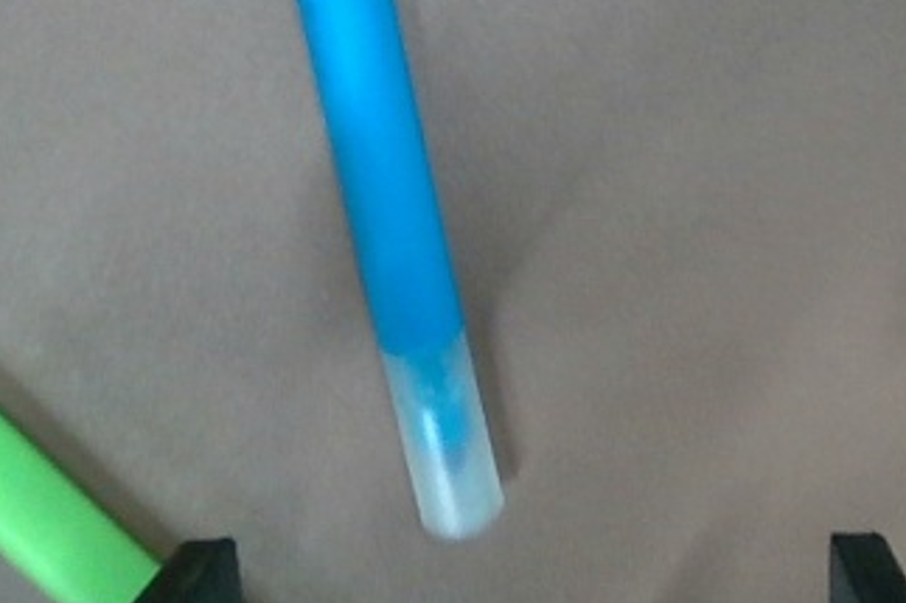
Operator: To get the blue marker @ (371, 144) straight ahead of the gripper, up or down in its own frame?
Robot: up
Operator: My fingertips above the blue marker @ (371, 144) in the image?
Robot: no
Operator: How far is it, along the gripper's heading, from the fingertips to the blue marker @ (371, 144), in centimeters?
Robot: 1.8 cm
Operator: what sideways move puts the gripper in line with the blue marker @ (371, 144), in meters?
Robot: left by 0.027 m
